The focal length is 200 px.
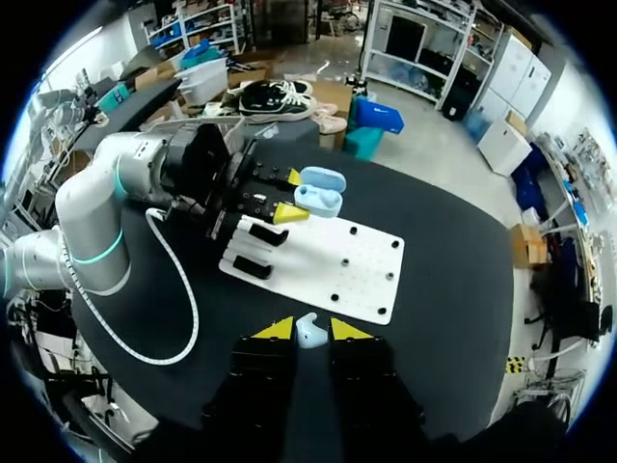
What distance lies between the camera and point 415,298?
1.044 feet

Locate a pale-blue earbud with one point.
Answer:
(308,334)

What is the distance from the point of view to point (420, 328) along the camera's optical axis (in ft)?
0.97

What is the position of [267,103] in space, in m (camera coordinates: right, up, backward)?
(-0.161, 0.493, -0.589)

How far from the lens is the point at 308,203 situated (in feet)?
0.67

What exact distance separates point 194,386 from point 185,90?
6.063ft

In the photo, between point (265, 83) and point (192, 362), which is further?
point (265, 83)

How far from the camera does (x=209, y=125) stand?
0.15m

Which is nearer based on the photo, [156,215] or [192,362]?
[156,215]

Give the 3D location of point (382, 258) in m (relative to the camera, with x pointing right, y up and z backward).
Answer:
(0.120, -0.029, -0.337)

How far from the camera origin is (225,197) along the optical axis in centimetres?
20.2

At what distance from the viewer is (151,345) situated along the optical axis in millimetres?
257

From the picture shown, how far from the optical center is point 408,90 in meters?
2.15

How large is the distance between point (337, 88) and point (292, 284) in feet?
4.27

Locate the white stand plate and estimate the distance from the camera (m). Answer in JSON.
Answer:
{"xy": [357, 269], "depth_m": 0.328}

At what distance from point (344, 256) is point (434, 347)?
9.49 inches

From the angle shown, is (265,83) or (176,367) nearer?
(176,367)

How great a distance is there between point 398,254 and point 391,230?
52 millimetres

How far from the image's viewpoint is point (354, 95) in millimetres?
1209

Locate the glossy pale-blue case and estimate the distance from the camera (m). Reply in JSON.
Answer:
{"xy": [318, 201], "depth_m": 0.205}
